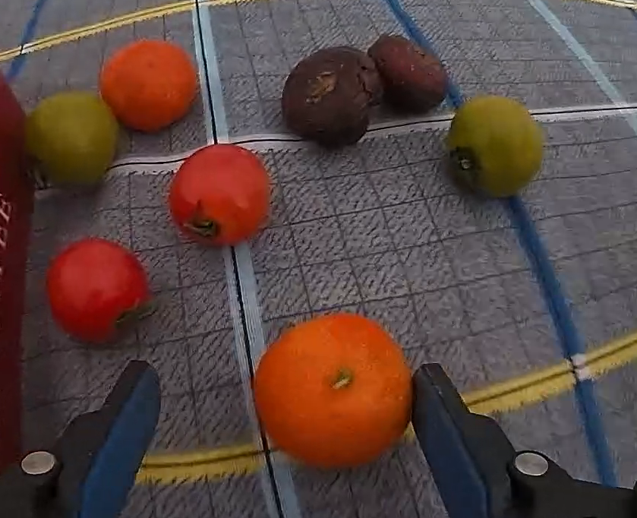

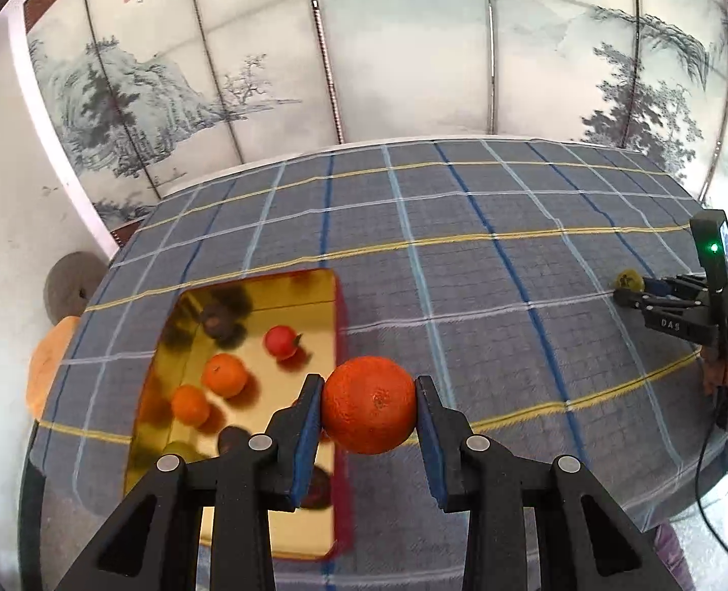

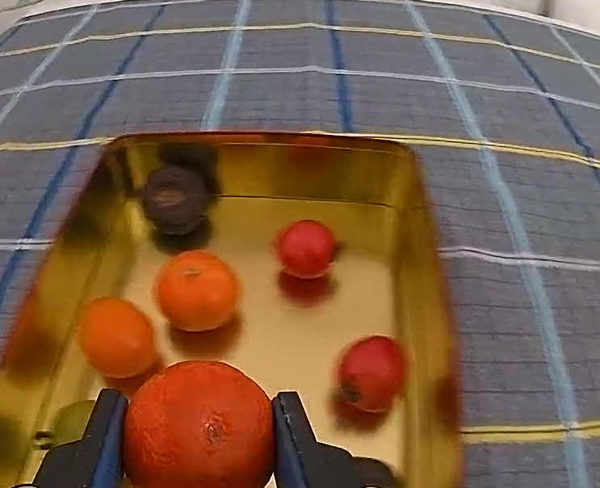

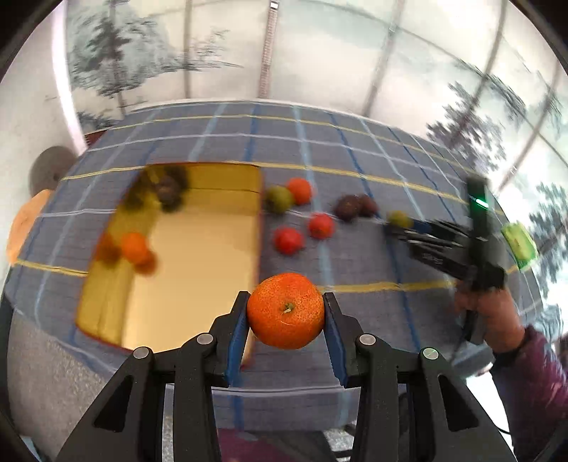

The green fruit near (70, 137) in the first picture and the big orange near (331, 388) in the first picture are twelve centimetres apart.
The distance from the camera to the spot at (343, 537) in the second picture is sixteen centimetres.
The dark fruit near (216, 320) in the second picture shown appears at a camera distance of twenty-nine centimetres.
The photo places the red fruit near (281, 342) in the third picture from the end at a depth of twenty-seven centimetres.
